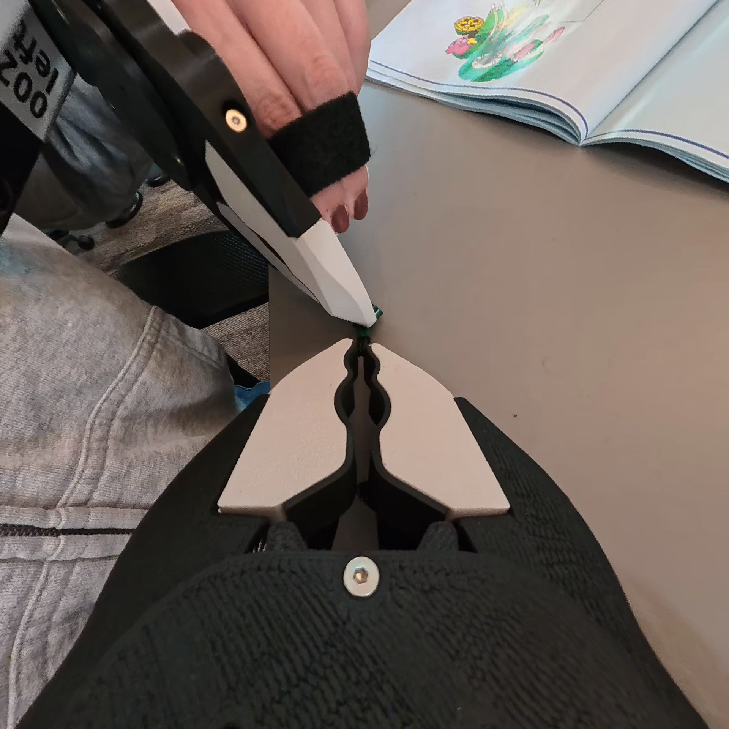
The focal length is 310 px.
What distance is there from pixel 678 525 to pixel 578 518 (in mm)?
79

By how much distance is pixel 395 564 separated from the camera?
51mm

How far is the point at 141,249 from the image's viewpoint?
58.68 inches

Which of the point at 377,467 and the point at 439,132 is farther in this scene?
the point at 439,132

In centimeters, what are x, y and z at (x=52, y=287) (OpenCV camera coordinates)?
(-15.1, -3.7, 14.8)

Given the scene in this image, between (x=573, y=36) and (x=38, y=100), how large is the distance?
10.02 inches

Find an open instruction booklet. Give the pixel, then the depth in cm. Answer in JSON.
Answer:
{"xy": [591, 79], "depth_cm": 15.7}

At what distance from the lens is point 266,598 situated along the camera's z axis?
4.7cm

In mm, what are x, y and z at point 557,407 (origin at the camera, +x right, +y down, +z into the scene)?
(80, 18, 126)

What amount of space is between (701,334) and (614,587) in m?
0.122

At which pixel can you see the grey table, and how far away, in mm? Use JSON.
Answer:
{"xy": [552, 315], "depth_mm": 139}

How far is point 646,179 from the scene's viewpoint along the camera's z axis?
0.146 meters

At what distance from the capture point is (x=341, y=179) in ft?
0.407

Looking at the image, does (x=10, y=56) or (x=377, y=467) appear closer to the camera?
(x=377, y=467)

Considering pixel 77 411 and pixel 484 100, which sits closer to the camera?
pixel 77 411

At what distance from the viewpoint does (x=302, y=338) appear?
17.5 cm

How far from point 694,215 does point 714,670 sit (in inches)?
6.59

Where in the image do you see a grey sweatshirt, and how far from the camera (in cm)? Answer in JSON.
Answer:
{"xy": [79, 394], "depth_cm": 13.1}

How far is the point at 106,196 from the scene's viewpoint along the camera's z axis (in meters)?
0.253

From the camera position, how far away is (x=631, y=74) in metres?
0.157
